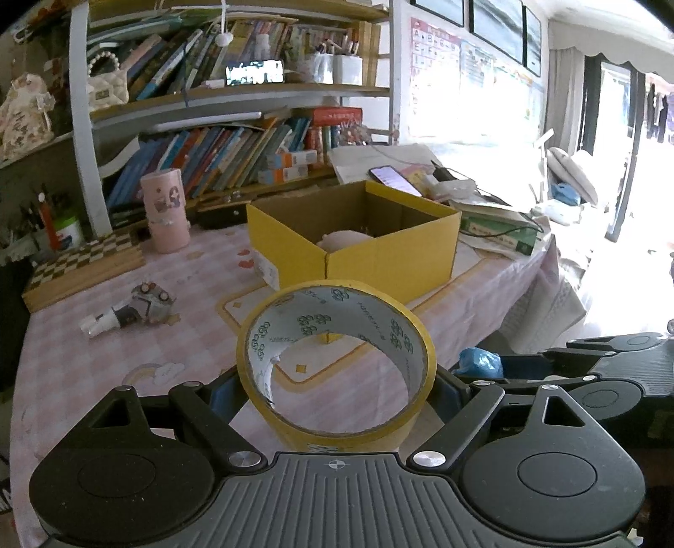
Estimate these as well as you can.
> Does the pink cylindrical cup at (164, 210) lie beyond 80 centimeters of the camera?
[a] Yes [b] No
[b]
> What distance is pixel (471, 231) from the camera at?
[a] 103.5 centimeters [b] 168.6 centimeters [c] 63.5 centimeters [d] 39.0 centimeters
[c]
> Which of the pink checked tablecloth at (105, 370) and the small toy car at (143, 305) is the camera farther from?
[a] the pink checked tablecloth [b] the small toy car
[b]
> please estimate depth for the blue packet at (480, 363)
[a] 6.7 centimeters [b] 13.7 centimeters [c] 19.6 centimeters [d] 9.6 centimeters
[c]
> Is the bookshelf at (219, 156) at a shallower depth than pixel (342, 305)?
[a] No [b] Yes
[a]
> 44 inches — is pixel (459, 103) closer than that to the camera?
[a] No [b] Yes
[a]
